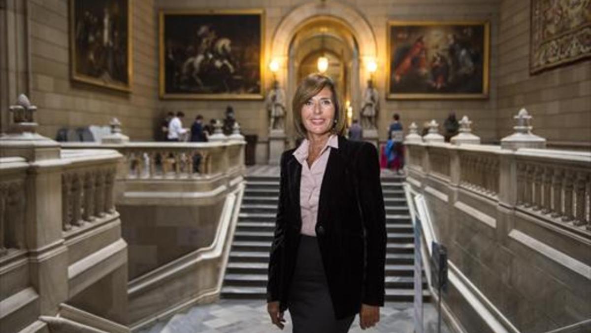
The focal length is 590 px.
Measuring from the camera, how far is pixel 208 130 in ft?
60.1

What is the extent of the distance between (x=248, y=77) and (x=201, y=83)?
1556 millimetres

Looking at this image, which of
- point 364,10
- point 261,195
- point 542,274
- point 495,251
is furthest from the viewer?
point 364,10

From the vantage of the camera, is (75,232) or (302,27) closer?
(75,232)

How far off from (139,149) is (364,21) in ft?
36.1

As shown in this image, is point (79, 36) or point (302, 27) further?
point (302, 27)

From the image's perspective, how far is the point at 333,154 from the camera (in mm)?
2670

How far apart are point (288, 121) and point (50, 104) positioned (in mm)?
8931

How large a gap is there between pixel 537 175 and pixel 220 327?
15.7ft

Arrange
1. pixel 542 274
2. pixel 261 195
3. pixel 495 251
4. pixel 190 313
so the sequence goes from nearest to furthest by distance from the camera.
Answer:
1. pixel 542 274
2. pixel 495 251
3. pixel 190 313
4. pixel 261 195

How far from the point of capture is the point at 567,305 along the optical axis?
434 centimetres

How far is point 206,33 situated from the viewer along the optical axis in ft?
62.5

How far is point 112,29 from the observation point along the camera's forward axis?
15.2 meters

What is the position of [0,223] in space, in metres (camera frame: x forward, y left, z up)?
(4.02, 2.02, -0.39)

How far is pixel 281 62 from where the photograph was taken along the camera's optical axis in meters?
19.1

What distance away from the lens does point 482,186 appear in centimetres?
728

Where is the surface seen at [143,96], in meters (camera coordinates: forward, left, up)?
(18.03, 4.66, 2.14)

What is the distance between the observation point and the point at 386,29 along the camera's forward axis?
62.3 feet

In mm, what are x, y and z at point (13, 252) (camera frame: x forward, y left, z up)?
(4168, 2002, -607)

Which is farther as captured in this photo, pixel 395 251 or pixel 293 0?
pixel 293 0

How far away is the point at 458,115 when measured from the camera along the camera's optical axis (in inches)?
747

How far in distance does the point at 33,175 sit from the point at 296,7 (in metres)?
15.6

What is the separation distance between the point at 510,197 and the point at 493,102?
13.8 m
